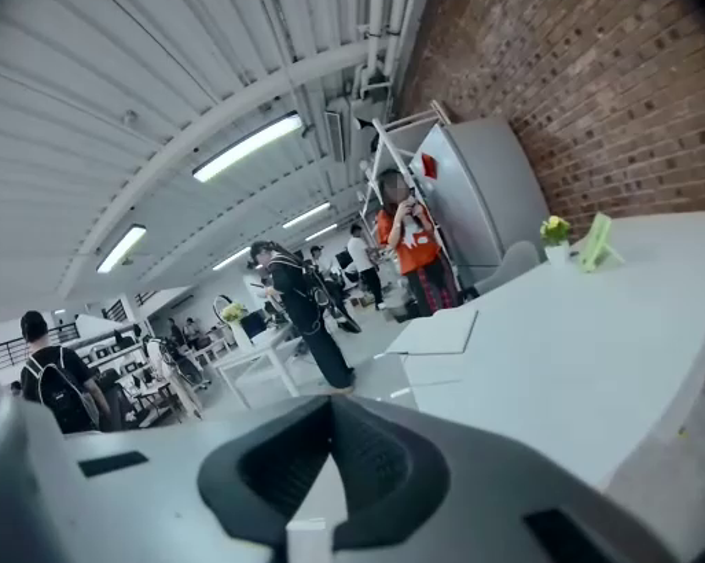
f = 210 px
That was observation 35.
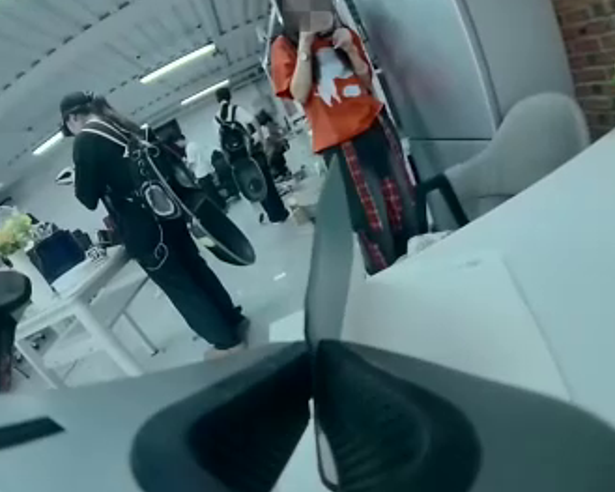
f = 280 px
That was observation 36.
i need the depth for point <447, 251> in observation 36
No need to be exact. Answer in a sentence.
The depth is 0.3 m.
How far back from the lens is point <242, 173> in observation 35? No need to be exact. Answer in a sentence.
It's 2.7 m away.
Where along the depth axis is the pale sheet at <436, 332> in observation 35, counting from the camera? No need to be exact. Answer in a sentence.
The camera is 0.6 m from the pale sheet at <436, 332> in observation 35.
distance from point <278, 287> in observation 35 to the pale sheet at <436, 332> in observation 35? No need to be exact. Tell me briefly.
About 1.3 m.
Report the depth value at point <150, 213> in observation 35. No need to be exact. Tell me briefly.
Looks like 2.1 m.
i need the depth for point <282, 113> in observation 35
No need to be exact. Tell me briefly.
2.0 m or so.
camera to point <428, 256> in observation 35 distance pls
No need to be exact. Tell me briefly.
1.4 m, roughly.
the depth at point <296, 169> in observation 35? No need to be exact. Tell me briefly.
Roughly 3.4 m from the viewpoint.
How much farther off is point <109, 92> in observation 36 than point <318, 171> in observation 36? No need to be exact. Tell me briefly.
Roughly 0.8 m farther from the camera.
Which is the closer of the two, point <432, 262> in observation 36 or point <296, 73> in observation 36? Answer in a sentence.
It's point <432, 262> in observation 36.
